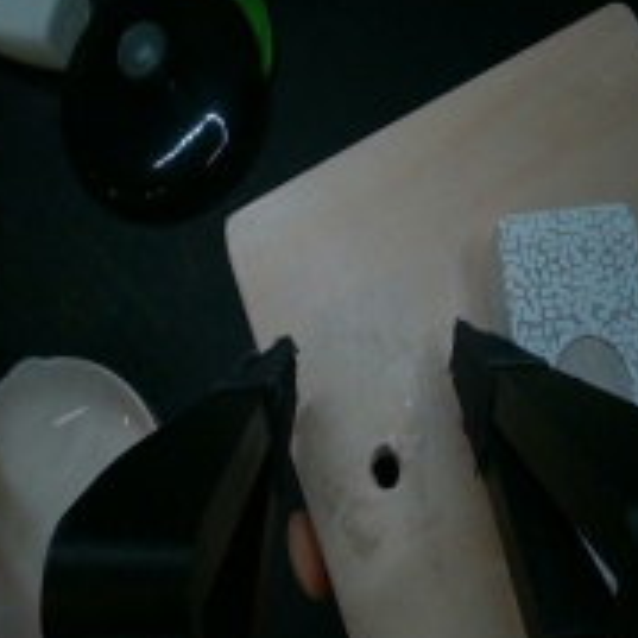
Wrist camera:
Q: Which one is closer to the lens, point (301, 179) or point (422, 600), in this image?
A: point (422, 600)
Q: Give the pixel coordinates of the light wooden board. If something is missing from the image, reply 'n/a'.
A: (493, 233)
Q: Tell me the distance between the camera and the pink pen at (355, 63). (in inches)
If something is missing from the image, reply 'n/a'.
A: n/a
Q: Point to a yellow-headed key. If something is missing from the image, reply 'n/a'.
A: n/a
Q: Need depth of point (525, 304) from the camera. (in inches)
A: 5.3
